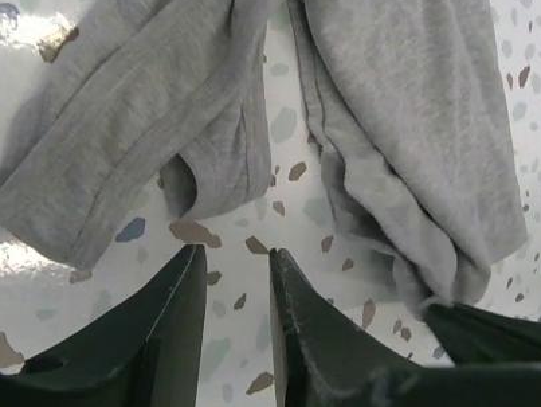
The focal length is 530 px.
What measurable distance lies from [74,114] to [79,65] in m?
0.02

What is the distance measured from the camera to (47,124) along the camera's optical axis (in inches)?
8.00

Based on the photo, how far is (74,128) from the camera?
0.21 m

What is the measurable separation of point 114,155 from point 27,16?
66mm

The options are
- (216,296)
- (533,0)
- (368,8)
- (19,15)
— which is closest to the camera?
(19,15)

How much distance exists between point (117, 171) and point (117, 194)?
0.01 meters

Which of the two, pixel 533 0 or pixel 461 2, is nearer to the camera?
pixel 461 2

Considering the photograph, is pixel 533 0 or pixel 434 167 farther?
pixel 533 0

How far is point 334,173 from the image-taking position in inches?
12.20

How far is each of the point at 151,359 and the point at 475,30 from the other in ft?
1.17

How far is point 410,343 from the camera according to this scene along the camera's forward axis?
0.38m

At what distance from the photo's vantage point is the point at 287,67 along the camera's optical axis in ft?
0.91

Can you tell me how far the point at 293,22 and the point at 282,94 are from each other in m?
0.04

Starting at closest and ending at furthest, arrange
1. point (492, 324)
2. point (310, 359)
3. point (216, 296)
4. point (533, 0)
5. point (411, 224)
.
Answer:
point (310, 359), point (492, 324), point (216, 296), point (411, 224), point (533, 0)

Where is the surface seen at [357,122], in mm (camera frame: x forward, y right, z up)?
(314, 52, 49)

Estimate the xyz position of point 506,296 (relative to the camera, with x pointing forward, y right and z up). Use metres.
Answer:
(0.448, 0.200, -0.078)

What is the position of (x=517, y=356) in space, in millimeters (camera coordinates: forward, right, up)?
(219, 101, -63)

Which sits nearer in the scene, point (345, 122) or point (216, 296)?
point (216, 296)

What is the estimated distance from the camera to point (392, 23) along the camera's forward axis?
0.32 meters

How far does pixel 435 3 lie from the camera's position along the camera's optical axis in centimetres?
33.3

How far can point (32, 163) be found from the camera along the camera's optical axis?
0.20 metres

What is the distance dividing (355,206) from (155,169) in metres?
0.14

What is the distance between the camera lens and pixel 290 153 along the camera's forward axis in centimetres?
28.9
